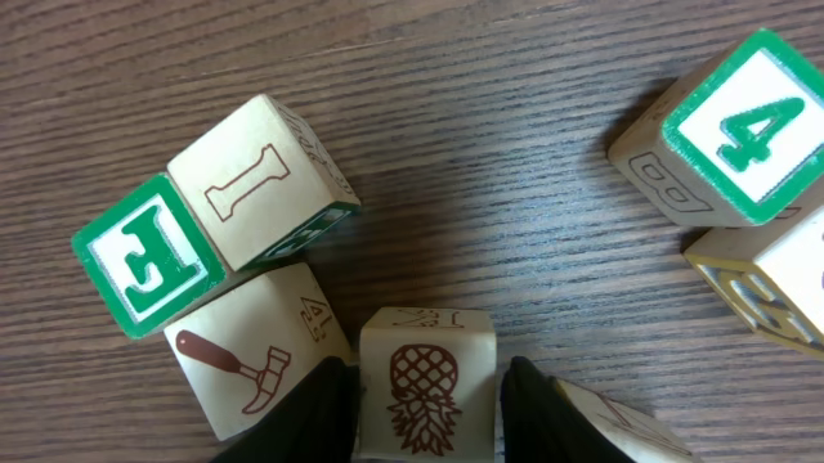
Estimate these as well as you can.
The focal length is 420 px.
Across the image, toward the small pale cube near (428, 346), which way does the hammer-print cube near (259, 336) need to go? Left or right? right
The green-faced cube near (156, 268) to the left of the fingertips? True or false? true
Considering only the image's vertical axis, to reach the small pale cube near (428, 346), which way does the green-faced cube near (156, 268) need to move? down
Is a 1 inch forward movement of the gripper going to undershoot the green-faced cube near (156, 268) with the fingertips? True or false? false
